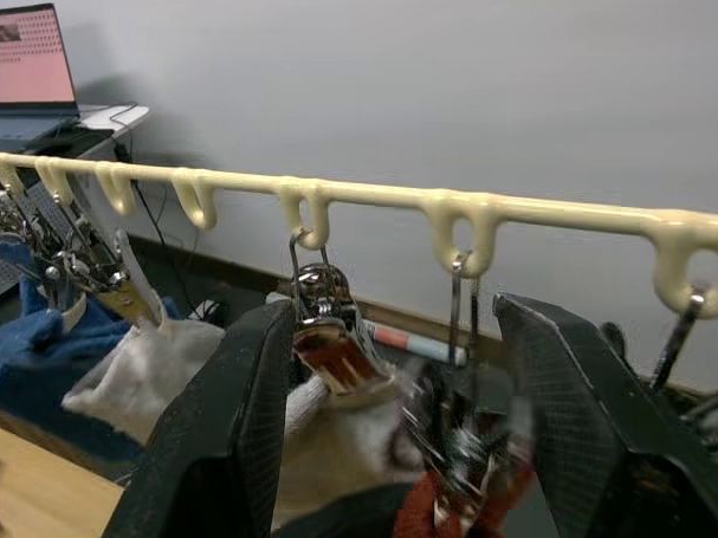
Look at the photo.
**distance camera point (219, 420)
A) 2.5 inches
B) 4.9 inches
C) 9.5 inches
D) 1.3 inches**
A) 2.5 inches

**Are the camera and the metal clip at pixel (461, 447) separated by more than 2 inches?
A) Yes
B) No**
A) Yes

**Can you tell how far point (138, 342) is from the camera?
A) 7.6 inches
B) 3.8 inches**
A) 7.6 inches

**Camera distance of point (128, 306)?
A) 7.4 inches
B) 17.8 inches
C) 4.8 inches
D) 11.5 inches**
A) 7.4 inches

